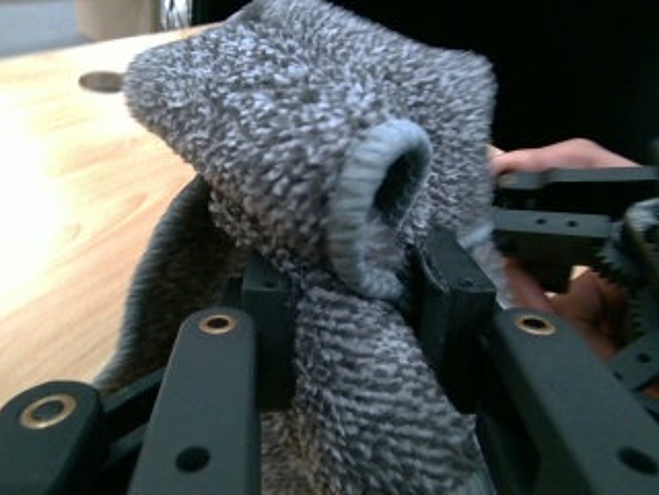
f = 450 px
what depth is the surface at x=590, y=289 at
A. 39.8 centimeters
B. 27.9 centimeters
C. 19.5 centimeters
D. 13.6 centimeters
C

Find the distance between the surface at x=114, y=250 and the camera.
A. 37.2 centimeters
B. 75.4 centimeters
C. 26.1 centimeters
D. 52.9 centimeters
C

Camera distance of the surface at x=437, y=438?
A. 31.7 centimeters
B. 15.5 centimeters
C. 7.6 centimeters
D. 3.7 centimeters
C

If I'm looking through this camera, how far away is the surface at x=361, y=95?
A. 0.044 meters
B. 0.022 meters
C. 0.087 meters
C

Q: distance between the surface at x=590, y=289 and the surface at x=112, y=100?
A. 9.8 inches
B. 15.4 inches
B

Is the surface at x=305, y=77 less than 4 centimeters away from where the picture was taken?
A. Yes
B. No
B

